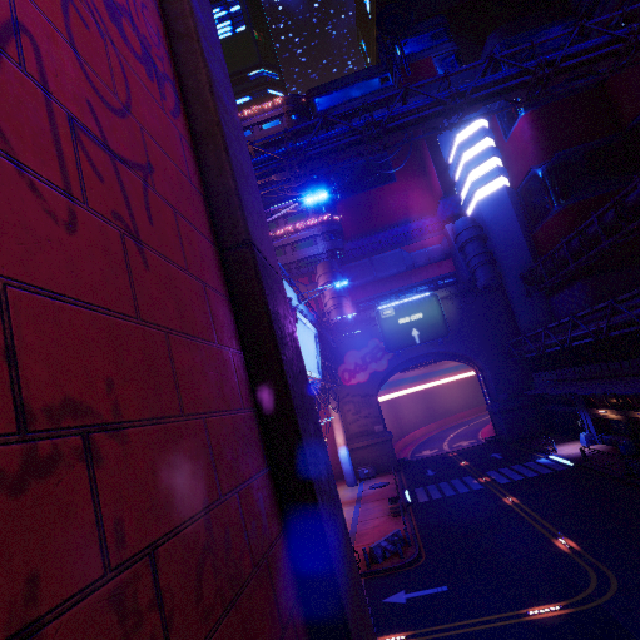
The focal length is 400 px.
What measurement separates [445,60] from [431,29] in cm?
566

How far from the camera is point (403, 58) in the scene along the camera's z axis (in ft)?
198

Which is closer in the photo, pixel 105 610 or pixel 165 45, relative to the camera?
pixel 105 610

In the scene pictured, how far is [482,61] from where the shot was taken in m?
24.6

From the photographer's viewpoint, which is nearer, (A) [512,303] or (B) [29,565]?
(B) [29,565]

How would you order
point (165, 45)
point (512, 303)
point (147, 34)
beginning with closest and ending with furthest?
point (147, 34) < point (165, 45) < point (512, 303)

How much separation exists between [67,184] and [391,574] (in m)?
22.9

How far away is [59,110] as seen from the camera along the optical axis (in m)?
1.88

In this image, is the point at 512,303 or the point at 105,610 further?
the point at 512,303

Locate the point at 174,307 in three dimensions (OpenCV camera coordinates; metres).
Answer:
(-0.88, -0.07, 2.43)

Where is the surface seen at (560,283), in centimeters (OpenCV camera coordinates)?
(2408, -348, 4101)

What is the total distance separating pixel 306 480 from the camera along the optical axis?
3.23 meters

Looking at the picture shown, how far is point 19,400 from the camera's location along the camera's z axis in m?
1.17

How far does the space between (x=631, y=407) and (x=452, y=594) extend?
72.0 feet

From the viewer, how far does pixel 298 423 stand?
3.38 m

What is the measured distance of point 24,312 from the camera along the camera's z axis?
1299 mm

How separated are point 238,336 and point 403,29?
70.8 m

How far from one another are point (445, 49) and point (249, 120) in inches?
1205

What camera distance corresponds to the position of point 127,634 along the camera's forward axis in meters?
1.27

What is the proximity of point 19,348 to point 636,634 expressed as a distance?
17.6 m

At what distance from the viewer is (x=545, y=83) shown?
25.7 metres

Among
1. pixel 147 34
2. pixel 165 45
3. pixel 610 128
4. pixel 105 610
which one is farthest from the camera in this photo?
pixel 610 128

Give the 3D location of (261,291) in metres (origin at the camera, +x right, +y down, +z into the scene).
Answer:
(-0.53, -0.24, 3.59)
